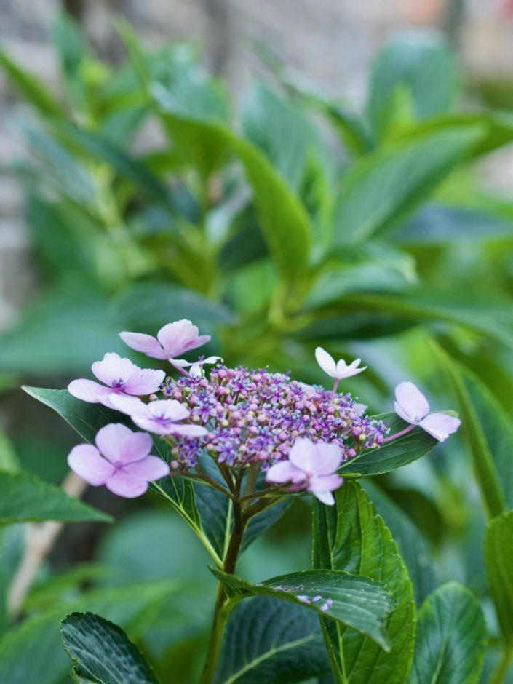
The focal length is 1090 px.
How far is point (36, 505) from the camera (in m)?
0.40
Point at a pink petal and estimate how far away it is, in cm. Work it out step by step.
Position in the image: (123, 444)
Opposite edges: (96, 439), (150, 449)
Size in pixels = √((150 - 96)² + (449 - 439)²) = 55 px
Actual size ≈ 1.6 cm
Distance from the camera = focal length × actual size / size in pixels = 1090 × 1.6 / 55 = 31.7 cm
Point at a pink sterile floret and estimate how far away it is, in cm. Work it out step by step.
Position in the image: (118, 461)
Opposite edges: (69, 454), (169, 468)
Size in pixels = √((169 - 69)² + (468 - 454)²) = 101 px
Actual size ≈ 2.9 cm
Distance from the camera = focal length × actual size / size in pixels = 1090 × 2.9 / 101 = 31.3 cm
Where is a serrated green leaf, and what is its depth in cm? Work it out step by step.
Position in the image: (327, 586)
Opposite edges: (210, 568), (389, 612)
Size in pixels = √((389 - 210)² + (612 - 568)²) = 184 px
Actual size ≈ 5.3 cm
Distance from the camera = focal length × actual size / size in pixels = 1090 × 5.3 / 184 = 31.4 cm
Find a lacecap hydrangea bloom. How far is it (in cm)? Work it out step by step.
Position in the image: (231, 422)
Opposite edges: (71, 393), (452, 431)
Size in pixels = √((452 - 71)² + (431 - 393)²) = 383 px
Actual size ≈ 11.6 cm
Distance from the camera = focal length × actual size / size in pixels = 1090 × 11.6 / 383 = 33.0 cm
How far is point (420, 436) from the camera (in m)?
0.35
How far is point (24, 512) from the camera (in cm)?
39.6
